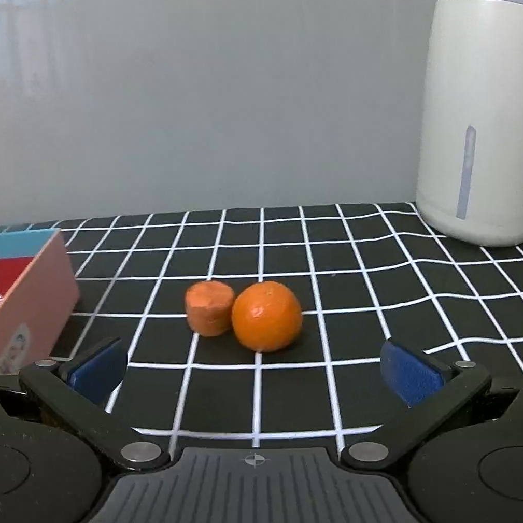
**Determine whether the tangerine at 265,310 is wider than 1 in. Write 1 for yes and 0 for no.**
1

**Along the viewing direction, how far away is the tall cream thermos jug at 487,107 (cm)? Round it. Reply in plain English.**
Looking through the camera, the tall cream thermos jug at 487,107 is about 25 cm away.

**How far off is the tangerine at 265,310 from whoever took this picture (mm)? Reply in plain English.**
From the lens, the tangerine at 265,310 is about 203 mm away.

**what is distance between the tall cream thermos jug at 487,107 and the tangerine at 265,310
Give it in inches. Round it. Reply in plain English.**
Measured point to point, the tall cream thermos jug at 487,107 and the tangerine at 265,310 are 9 in apart.

